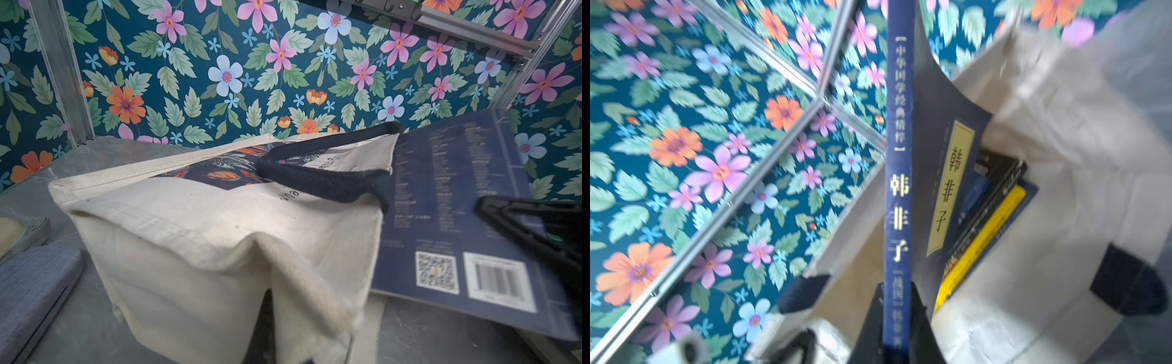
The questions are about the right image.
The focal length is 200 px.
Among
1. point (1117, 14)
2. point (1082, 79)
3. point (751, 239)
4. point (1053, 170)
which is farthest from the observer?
point (751, 239)

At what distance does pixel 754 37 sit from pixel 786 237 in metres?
0.61

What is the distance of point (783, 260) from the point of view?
59.6 cm

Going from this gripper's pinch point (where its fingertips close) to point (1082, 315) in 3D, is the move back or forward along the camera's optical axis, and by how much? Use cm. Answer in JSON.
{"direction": "forward", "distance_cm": 5.4}

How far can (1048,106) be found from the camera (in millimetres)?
173

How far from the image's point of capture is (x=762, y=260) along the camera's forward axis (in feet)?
1.88

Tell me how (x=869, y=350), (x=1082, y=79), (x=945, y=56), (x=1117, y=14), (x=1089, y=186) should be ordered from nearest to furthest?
1. (x=869, y=350)
2. (x=1082, y=79)
3. (x=1089, y=186)
4. (x=1117, y=14)
5. (x=945, y=56)

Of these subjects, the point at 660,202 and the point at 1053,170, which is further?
the point at 660,202

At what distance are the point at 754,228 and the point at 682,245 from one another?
151 millimetres

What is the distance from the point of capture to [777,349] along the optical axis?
0.19m

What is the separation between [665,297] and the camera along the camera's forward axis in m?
0.47

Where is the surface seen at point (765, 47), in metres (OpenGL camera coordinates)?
(-0.410, 0.396, -0.664)

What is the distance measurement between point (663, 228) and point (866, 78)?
0.63 m

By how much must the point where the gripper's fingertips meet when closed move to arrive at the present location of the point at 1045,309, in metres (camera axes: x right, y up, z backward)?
(0.129, -0.052, -0.075)

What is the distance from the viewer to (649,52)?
558 millimetres

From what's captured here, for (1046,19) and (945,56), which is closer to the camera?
(1046,19)

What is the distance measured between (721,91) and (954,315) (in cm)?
80.3

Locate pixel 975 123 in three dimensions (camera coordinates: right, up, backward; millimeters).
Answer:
(59, 35, -142)

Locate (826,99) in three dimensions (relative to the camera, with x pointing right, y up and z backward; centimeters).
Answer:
(-22.7, 25.7, -71.8)

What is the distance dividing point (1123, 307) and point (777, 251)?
2.221ft

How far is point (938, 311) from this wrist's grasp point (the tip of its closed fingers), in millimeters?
215

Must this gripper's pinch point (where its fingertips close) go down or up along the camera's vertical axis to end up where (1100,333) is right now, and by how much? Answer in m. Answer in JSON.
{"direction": "down", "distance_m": 0.048}

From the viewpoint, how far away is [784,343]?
189 millimetres

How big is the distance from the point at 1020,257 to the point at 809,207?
0.60 meters

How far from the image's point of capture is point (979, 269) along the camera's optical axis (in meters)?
0.25

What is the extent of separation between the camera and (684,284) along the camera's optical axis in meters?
0.49

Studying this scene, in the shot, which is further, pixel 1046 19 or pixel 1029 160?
pixel 1046 19
